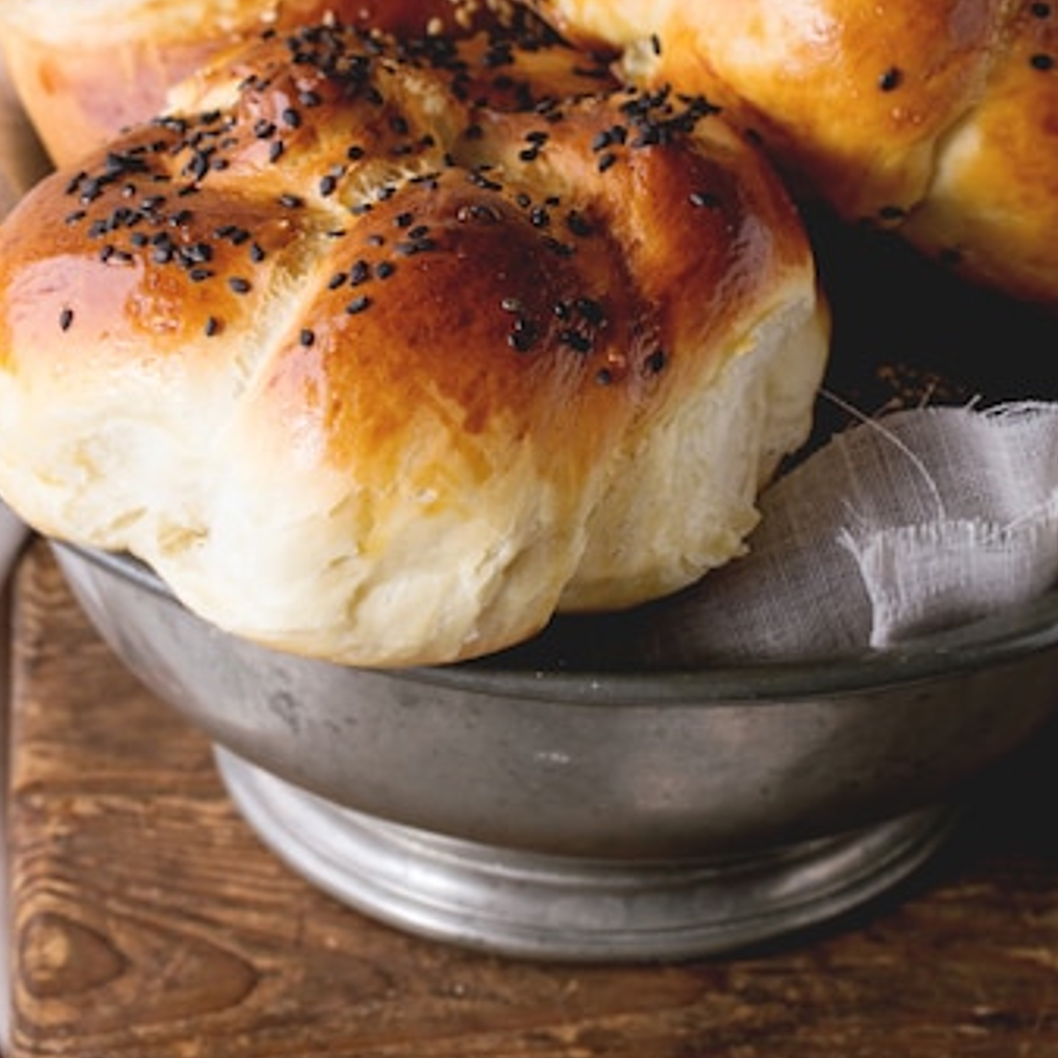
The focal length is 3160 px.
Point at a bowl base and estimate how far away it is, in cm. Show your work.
Location: (576, 886)
Edge pixels: (249, 824), (902, 880)
Size in pixels = √((902 − 249)² + (880 − 824)²) = 655 px
Real size ≈ 10.2 cm
Depth = focal length × real size / size in pixels = 3160 × 10.2 / 655 = 49.2 cm
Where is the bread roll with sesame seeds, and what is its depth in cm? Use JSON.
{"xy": [400, 343], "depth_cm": 40.4}
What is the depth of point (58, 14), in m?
0.517
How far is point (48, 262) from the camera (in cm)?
42.9
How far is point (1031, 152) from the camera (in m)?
0.454
